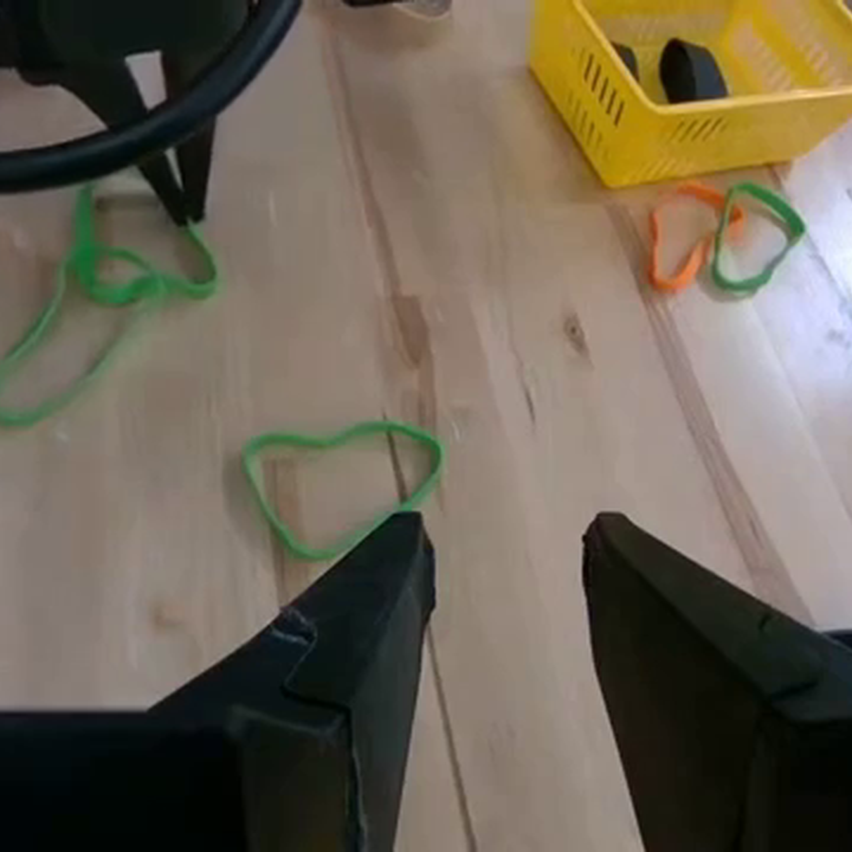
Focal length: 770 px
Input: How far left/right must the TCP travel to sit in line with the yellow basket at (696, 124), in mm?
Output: right 93 mm
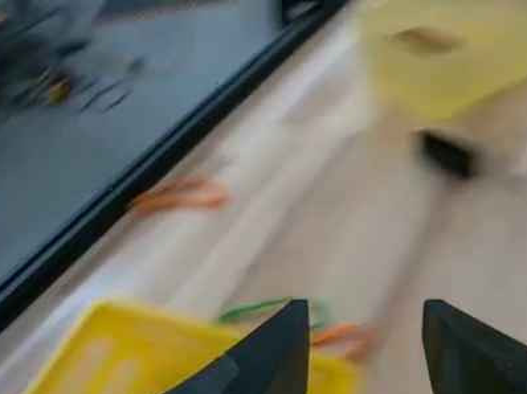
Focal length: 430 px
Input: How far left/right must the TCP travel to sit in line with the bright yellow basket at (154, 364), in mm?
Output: left 115 mm
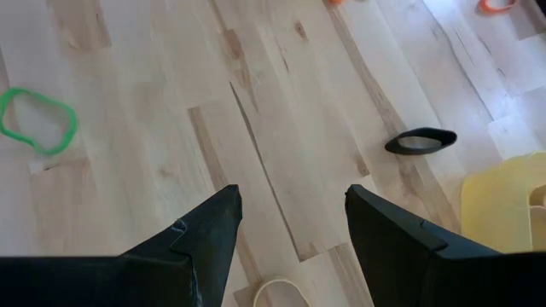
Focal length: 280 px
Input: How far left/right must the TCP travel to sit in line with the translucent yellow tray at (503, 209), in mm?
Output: right 163 mm
